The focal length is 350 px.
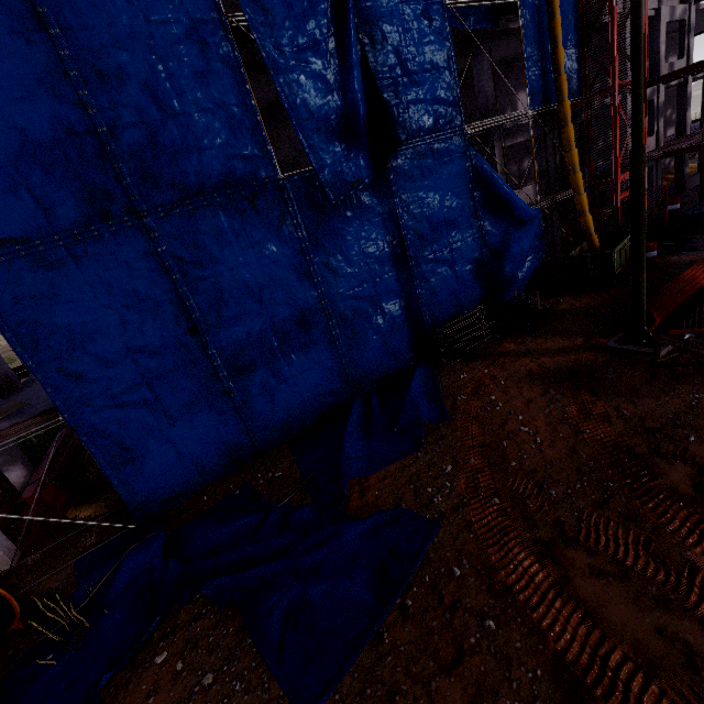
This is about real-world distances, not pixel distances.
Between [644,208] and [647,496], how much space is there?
755cm

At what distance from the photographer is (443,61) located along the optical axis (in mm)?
12688

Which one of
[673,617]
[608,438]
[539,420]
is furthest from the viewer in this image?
[539,420]

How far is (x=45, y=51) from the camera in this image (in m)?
7.79

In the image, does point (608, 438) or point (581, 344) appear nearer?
point (608, 438)

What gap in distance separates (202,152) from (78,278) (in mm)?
4623

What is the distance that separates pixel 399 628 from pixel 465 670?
1.14 m

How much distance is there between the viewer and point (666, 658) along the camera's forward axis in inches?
189

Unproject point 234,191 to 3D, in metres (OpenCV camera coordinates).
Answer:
(-3.38, -4.62, 10.16)

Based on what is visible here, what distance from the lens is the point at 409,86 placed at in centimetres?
1223

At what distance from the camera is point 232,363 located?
36.2 ft

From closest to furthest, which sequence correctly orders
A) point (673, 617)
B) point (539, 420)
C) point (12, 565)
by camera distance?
point (673, 617) → point (539, 420) → point (12, 565)

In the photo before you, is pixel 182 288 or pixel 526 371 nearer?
pixel 182 288

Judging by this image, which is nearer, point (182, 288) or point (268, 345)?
point (182, 288)

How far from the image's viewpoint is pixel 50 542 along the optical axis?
36.9 ft

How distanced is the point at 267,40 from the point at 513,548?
44.7 feet

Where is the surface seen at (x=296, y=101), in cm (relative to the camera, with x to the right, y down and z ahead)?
(-161, -727, 1023)

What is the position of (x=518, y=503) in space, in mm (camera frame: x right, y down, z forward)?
(3549, 3221, 7496)

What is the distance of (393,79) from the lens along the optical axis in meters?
11.9

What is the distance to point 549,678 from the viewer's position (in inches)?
199

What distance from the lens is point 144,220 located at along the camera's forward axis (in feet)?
30.3

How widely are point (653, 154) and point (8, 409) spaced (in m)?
34.0

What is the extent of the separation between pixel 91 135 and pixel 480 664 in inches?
521
